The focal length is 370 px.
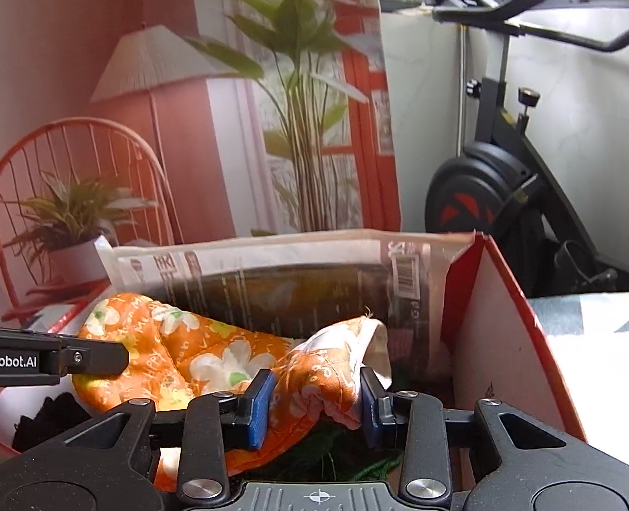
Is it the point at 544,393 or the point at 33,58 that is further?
the point at 33,58

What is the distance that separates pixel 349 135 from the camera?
792 mm

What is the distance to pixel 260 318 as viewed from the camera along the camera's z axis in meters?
0.27

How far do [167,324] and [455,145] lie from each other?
4.168ft

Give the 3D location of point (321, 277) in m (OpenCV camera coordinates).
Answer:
(0.005, 0.015, 0.255)

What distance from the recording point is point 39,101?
0.54 meters

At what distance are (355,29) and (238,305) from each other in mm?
703

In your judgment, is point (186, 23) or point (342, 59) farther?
point (342, 59)

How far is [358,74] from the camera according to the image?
751 millimetres

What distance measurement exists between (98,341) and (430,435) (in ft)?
0.57

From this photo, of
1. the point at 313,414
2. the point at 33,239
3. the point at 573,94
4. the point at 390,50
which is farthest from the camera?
the point at 390,50

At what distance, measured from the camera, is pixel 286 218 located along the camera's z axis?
81.0 cm

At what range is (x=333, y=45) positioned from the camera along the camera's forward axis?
0.71 metres

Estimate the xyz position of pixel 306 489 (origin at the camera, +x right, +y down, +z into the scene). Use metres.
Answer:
(-0.001, 0.039, 0.055)

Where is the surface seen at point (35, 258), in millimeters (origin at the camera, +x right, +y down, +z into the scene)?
(-582, -7, 641)

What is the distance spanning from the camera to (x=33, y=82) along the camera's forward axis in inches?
20.66

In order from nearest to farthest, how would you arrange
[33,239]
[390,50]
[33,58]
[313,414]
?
[313,414] < [33,58] < [33,239] < [390,50]

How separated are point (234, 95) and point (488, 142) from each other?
0.63 m

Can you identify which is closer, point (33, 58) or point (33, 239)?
point (33, 58)

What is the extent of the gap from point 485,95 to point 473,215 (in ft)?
1.09

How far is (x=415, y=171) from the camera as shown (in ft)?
4.07

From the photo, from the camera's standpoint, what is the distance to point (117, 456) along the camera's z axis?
0.192 feet

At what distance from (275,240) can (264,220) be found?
55.0cm
